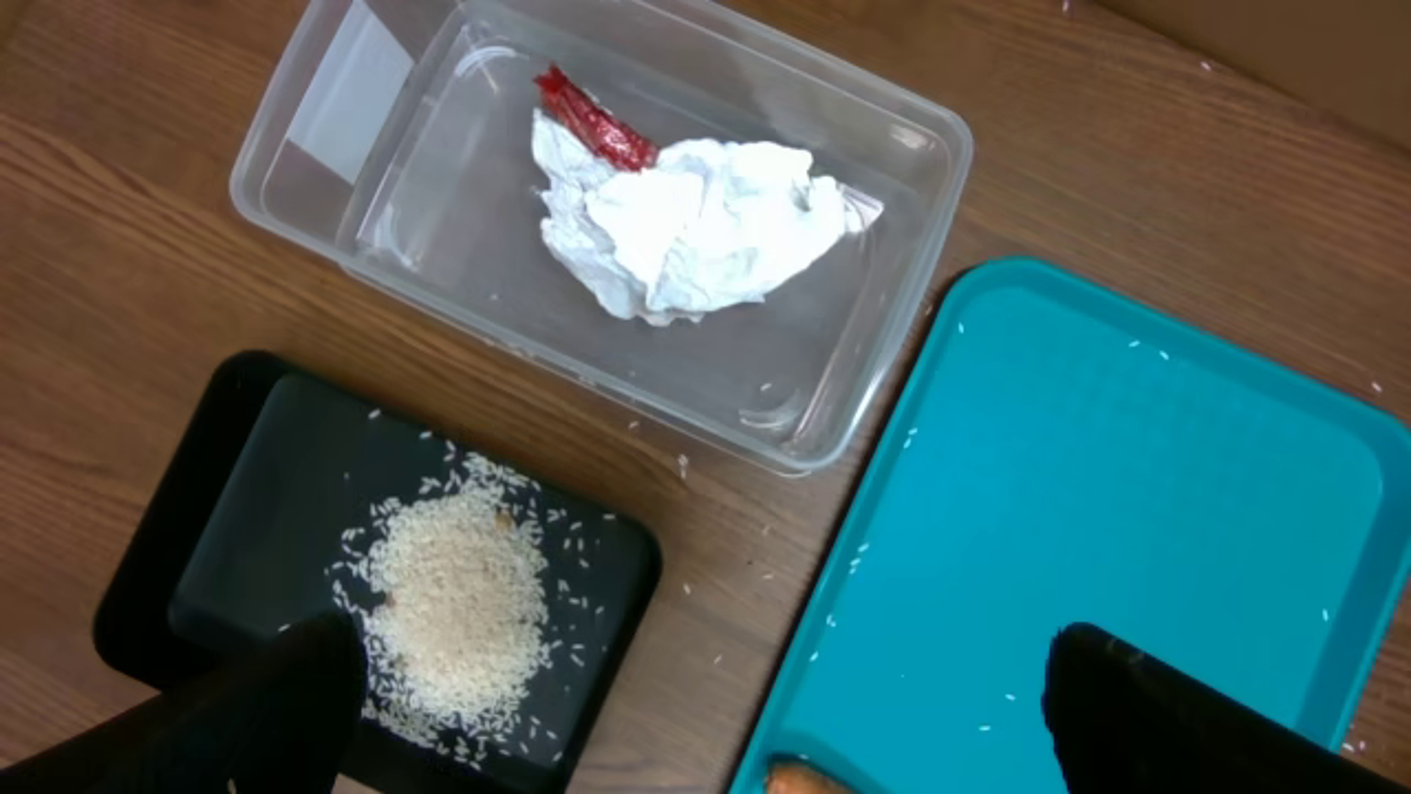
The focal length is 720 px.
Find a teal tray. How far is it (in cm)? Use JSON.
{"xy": [1129, 484], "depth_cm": 42.2}
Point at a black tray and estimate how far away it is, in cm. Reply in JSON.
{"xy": [287, 462], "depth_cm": 42.3}
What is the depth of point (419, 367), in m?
0.432
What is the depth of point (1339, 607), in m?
0.416
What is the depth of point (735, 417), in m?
0.424
